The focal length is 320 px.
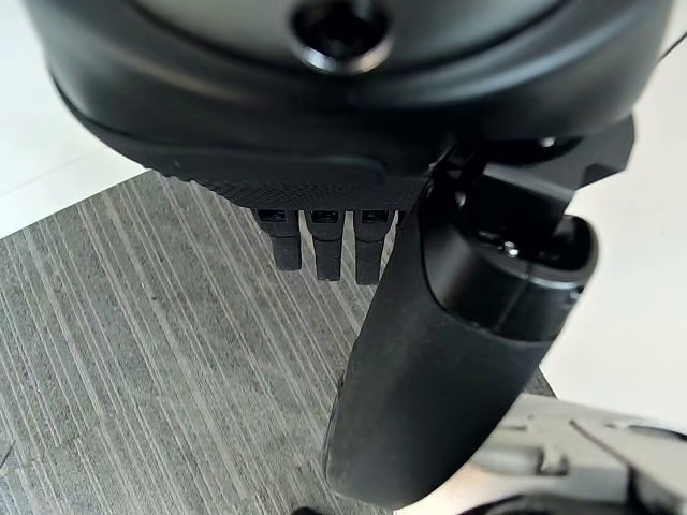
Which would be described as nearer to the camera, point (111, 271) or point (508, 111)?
point (508, 111)

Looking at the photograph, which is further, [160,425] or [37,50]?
[160,425]

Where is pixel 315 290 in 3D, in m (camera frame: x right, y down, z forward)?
(-0.077, 0.035, 0.578)

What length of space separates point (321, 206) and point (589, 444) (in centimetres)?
10.3

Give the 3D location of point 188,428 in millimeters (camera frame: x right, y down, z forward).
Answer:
(-272, 254, 526)

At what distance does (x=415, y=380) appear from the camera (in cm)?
7.1

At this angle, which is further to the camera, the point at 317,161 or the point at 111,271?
the point at 111,271

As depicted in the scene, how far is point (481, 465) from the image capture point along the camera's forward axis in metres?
0.097

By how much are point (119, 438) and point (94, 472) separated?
63mm

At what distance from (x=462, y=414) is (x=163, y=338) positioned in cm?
58.9

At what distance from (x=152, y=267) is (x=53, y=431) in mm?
296

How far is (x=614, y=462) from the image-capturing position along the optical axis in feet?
0.291

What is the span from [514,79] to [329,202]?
4.6 cm

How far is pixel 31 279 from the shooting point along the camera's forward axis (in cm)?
54.9

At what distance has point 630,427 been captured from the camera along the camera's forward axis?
0.102 m

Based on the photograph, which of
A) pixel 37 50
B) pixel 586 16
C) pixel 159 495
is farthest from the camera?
pixel 159 495

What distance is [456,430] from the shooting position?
0.075 meters

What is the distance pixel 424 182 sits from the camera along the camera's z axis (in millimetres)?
68

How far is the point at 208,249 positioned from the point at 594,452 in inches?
23.24

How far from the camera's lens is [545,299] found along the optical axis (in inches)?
2.21

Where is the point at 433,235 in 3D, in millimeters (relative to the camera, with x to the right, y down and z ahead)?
(14, -7, 62)

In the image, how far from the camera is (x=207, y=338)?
0.549 meters

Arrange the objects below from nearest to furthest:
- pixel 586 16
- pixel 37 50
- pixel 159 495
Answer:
pixel 586 16 → pixel 37 50 → pixel 159 495
